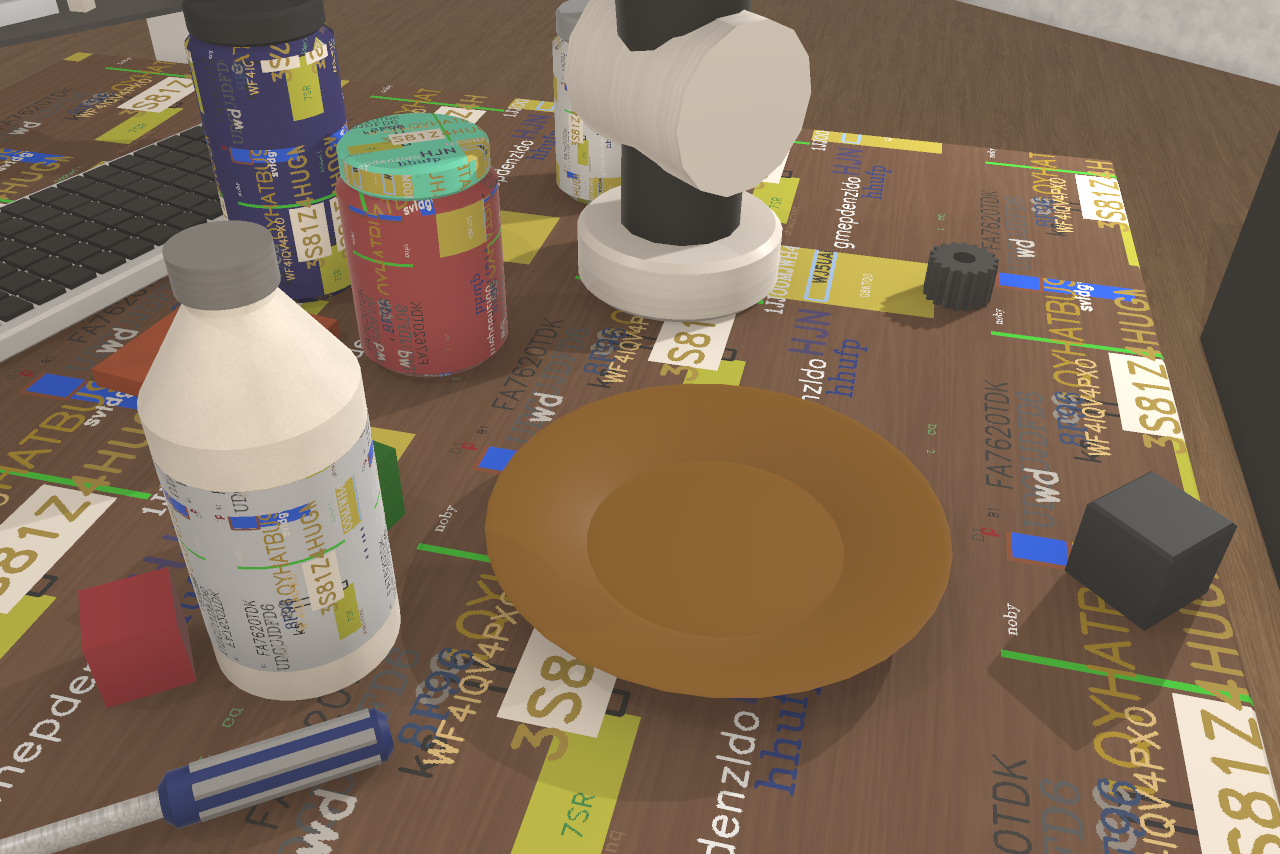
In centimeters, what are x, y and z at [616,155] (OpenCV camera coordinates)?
(-1.4, -16.6, 67.3)

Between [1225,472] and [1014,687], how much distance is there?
4.922 feet

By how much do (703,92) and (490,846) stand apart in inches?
13.42

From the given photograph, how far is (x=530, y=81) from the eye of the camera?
117.81 inches

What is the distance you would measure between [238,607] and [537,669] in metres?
0.105

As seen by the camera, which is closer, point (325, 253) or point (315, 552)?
point (315, 552)

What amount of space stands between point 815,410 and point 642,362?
0.333 ft

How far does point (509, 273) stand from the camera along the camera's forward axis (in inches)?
24.67

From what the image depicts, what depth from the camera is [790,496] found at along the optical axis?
46.8 cm

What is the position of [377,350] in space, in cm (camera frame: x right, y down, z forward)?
(-12.7, -3.7, 53.4)

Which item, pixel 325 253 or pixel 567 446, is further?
pixel 325 253

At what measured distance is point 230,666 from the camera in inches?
15.00

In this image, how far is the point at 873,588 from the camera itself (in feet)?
1.367

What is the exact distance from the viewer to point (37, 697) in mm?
382

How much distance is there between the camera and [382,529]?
0.379 meters

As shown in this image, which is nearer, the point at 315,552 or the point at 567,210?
the point at 315,552

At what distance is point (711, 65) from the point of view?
1.659 feet
